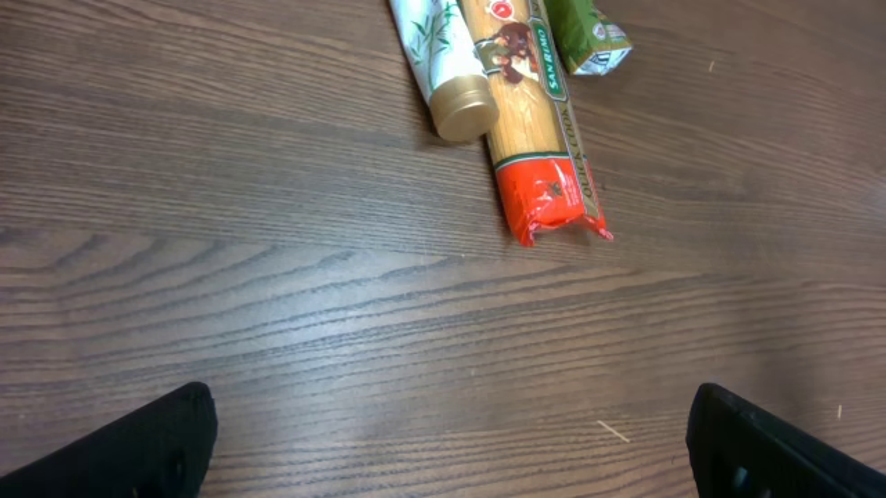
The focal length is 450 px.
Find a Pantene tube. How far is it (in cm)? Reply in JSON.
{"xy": [435, 36], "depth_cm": 33.2}
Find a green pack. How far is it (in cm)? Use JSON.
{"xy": [595, 46], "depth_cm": 38.8}
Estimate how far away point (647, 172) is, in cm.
43.1
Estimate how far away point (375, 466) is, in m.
0.274
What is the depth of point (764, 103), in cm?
54.0
